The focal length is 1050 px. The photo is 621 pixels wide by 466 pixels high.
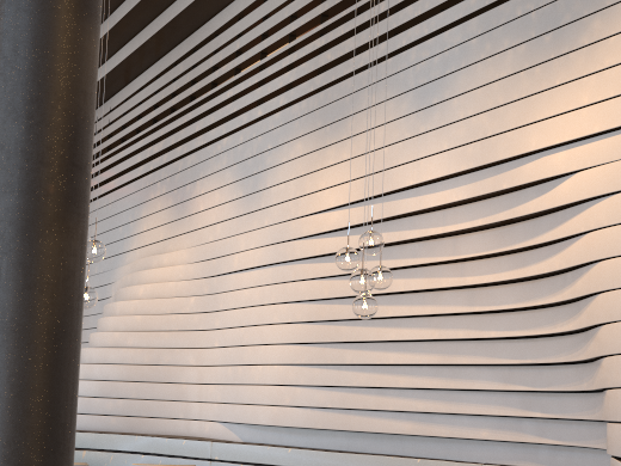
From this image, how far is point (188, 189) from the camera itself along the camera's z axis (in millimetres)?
11382

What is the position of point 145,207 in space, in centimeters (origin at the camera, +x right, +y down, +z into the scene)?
(-198, -31, 1251)

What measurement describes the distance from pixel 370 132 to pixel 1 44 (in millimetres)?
4856

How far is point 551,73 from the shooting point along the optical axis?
6515mm

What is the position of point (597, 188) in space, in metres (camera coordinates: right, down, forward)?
(1.62, -0.25, 6.08)

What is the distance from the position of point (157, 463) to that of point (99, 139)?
6.15 metres

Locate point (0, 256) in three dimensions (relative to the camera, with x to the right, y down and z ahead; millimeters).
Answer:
(-1041, 78, 3482)

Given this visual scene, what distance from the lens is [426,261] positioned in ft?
25.4

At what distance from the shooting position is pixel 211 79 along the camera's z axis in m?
11.4

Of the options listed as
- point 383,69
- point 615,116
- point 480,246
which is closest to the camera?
point 615,116

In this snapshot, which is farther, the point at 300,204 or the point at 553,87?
the point at 300,204

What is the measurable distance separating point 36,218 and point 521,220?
413 centimetres

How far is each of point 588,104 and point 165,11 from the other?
21.9 feet

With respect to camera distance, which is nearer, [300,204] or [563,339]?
[563,339]

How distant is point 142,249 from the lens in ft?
40.8

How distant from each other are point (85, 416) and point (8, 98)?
774cm

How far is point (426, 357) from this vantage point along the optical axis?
7967mm

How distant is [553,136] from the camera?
6.43 metres

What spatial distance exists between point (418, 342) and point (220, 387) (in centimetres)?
274

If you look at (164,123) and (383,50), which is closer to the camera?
(383,50)

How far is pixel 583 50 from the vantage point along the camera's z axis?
20.6ft

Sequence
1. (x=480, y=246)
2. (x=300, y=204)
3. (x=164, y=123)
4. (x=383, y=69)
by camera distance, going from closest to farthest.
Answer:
1. (x=480, y=246)
2. (x=383, y=69)
3. (x=300, y=204)
4. (x=164, y=123)

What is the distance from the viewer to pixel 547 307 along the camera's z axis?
707 cm
